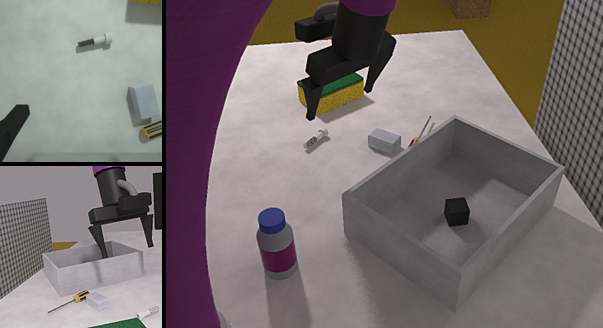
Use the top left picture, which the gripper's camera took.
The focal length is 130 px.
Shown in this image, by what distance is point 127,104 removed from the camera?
20.5cm

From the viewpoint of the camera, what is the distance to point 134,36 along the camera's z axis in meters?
0.198

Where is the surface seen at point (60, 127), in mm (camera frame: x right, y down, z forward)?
(-34, 77, 213)

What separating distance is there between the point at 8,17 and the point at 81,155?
25.1 cm

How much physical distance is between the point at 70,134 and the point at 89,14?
0.193 meters

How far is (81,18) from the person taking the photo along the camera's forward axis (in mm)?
200

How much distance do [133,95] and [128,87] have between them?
1.7cm

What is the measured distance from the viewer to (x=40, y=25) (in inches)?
8.00

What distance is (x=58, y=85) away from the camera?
20.8 cm

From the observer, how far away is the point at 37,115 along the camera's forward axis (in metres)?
0.214

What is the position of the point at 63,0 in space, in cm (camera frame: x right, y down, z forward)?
(-2.8, -12.5, 19.9)

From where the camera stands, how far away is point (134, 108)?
0.203 m

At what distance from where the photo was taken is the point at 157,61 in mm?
199

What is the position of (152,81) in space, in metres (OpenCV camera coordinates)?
(0.111, 0.001, 0.201)

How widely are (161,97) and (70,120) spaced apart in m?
0.148

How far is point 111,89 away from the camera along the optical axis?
0.205m

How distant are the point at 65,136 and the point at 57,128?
0.020 meters
